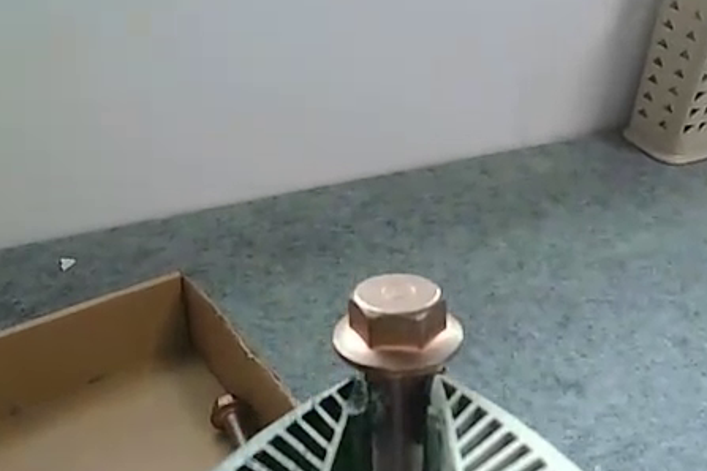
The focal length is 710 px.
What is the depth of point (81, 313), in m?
0.351
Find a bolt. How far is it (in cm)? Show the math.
Pixel: (231, 411)
Opposite edges: (226, 436), (235, 396)
Apparent span = √((235 - 226)² + (436 - 396)²) = 41 px
True span ≈ 2.0 cm
Distance from the camera = focal length · true span / apparent span = 710 · 2.0 / 41 = 34.6 cm
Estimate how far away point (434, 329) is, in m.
0.118
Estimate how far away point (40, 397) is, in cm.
36.2
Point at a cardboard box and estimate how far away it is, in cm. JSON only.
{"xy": [54, 432], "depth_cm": 35.2}
